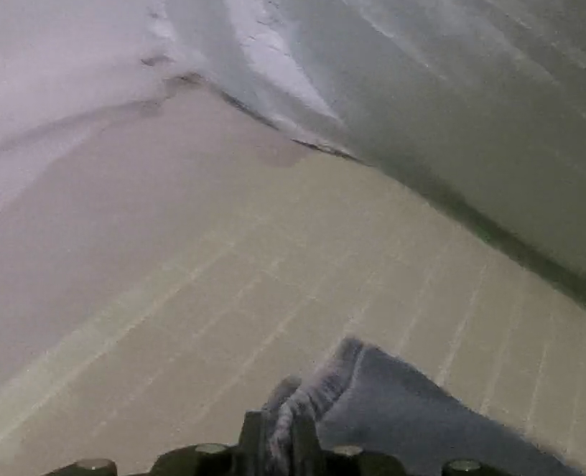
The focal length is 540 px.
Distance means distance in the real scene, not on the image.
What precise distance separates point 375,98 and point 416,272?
18.1cm

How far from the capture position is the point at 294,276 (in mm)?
435

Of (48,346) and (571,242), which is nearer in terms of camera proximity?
(48,346)

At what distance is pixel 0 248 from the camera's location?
38.9cm

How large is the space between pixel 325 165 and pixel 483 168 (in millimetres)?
183

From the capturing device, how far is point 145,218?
452mm

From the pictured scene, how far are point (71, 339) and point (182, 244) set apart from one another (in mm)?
129

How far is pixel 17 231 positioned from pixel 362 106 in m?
0.356

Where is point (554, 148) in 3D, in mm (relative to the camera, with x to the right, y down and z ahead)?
(202, -71, 374)

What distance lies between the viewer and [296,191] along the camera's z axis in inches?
20.67

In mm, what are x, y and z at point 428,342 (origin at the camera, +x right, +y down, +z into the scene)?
(108, 82, 410)

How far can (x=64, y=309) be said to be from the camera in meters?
0.363

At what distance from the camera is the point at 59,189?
1.493 ft

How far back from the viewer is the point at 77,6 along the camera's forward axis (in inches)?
19.44

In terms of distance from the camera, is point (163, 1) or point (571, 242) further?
point (163, 1)

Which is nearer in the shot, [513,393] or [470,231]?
[513,393]

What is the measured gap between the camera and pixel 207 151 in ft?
1.789
